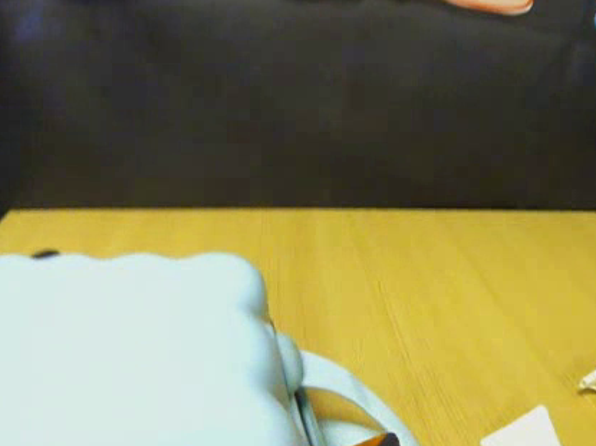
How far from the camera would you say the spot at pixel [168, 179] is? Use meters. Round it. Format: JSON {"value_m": 0.64}
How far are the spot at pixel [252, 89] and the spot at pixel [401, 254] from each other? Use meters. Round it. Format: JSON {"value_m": 0.30}
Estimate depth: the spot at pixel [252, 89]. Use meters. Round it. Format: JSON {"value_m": 0.58}
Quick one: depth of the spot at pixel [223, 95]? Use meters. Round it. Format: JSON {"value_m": 0.58}
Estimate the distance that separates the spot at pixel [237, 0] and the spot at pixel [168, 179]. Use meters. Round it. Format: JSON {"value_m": 0.28}
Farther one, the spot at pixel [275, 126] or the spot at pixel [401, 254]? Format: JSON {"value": "spot at pixel [275, 126]"}
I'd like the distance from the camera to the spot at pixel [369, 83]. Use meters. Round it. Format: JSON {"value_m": 0.58}
